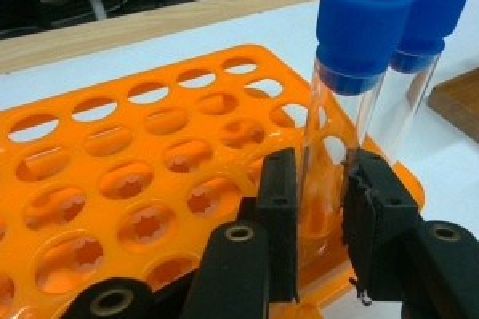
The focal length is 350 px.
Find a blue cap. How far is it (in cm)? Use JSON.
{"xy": [364, 4], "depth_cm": 4.8}
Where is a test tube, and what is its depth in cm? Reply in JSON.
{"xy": [438, 4], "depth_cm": 6.1}
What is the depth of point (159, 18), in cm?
34.4
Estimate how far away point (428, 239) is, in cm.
6.7
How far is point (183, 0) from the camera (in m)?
1.753
